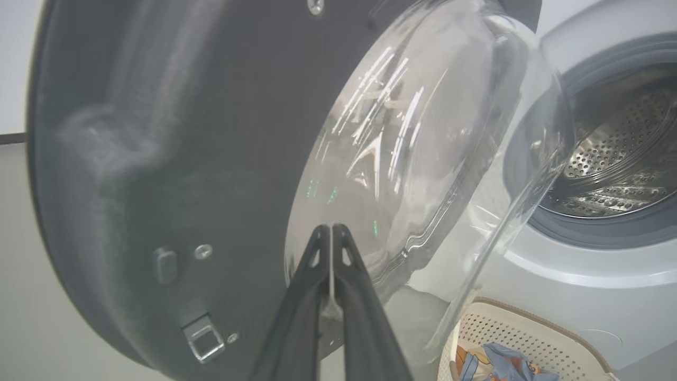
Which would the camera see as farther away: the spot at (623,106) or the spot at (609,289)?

the spot at (609,289)

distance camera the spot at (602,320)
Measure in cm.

48.2cm

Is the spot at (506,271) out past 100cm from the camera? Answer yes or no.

no

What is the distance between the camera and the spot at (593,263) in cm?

45.1cm

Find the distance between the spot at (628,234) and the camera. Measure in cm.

40.7cm

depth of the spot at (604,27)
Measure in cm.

29.0cm

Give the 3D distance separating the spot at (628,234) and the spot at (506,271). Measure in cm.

19.9cm

